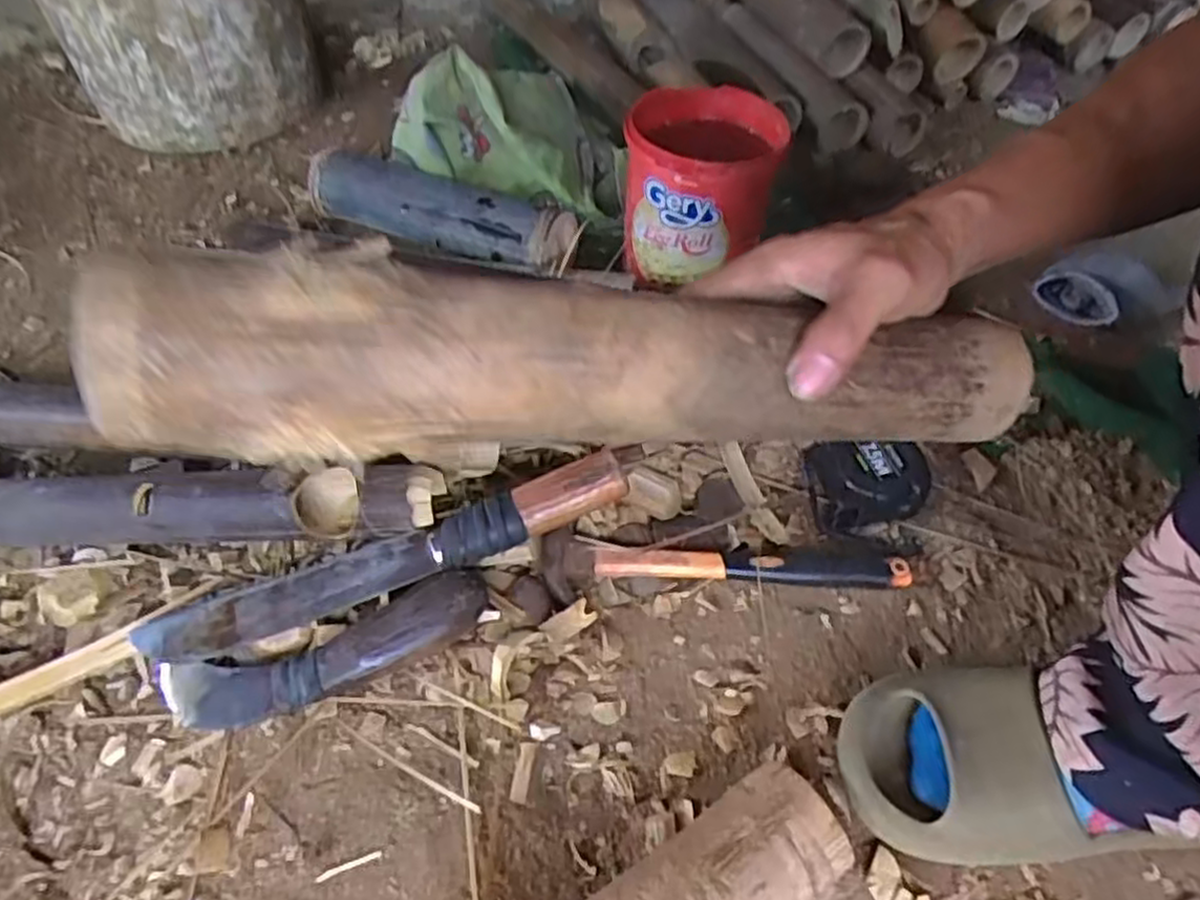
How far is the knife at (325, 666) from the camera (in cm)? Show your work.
Edge pixels: (167, 708), (488, 603)
Real size across the line of sight ≈ 22.4 cm
Size in pixels = √((488 - 167)² + (708 - 603)²) = 338 px
Focal length ≈ 780 px
Distance from the camera = focal length · real size / size in pixels = 780 · 22.4 / 338 = 51.7 cm
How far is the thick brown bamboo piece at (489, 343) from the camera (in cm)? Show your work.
Edge pixels: (72, 362), (1020, 331)
Real size across the line of sight ≈ 38.1 cm
Size in pixels = √((1020 - 72)² + (362 - 331)²) = 949 px
Distance from the camera = focal length · real size / size in pixels = 780 · 38.1 / 949 = 31.3 cm
